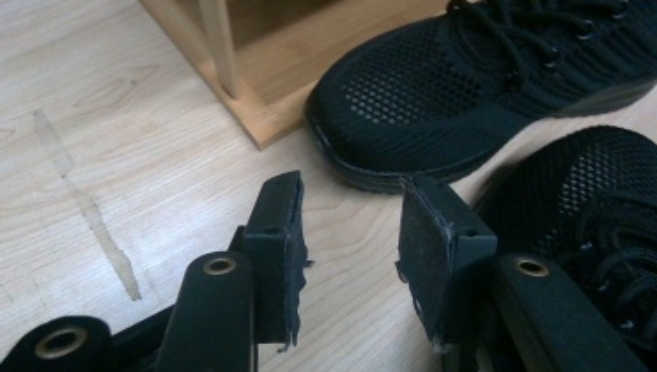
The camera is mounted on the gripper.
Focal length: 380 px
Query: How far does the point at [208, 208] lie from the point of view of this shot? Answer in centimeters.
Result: 22.3 cm.
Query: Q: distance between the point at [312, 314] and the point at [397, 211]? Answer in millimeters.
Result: It's about 79 mm.
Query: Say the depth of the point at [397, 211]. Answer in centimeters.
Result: 23.3 cm.
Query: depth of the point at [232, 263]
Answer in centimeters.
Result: I'd estimate 7.3 cm.
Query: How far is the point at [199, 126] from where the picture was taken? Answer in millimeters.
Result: I'd say 248 mm.
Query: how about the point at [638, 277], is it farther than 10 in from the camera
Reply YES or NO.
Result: NO
